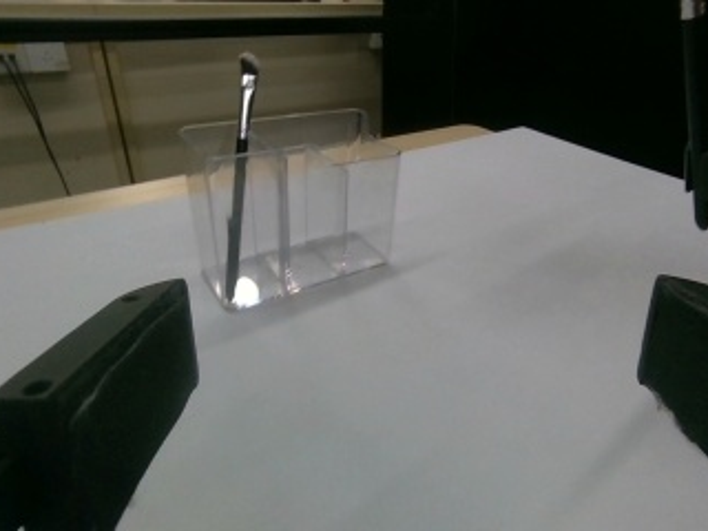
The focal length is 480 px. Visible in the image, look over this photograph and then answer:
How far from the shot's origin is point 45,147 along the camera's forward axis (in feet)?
4.227

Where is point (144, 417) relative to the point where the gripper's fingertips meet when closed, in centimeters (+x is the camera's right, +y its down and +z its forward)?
(-4.5, 1.5, -4.1)

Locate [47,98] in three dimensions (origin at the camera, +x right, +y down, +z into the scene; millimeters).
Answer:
(-783, -428, 1247)

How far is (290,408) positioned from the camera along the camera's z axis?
0.790 ft

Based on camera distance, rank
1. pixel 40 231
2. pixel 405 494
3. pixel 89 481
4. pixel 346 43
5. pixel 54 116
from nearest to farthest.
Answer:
pixel 89 481
pixel 405 494
pixel 40 231
pixel 54 116
pixel 346 43

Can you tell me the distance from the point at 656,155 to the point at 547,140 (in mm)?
529

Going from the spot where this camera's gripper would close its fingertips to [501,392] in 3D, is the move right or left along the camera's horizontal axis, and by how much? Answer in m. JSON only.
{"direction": "right", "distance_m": 0.065}

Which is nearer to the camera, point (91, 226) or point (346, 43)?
point (91, 226)

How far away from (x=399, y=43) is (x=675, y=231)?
3.704 feet

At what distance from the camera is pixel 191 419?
233 millimetres

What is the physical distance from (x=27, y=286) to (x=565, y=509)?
0.337m

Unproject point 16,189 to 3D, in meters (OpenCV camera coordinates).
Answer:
(-0.890, -0.202, 1.290)

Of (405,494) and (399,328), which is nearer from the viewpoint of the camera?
(405,494)

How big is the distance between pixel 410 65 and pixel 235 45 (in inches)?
21.45

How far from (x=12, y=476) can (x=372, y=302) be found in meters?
0.268

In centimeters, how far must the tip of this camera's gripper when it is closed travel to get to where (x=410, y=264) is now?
24.8

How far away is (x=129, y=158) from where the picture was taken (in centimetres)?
144.6

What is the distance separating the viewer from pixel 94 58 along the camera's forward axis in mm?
1275

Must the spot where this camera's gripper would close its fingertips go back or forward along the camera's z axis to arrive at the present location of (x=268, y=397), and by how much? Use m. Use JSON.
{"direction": "forward", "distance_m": 0.133}

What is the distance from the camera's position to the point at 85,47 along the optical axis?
1.252m

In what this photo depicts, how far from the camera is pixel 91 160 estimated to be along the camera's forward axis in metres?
1.383

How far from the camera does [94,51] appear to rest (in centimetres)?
126.8

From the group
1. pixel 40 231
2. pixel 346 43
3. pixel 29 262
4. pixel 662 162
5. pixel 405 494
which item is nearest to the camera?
pixel 405 494

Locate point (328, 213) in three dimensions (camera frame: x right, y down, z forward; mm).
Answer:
(-16, -33, 304)

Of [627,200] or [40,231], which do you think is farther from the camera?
[627,200]

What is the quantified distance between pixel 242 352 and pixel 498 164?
39.5 cm

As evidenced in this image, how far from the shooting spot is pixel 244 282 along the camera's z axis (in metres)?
0.297
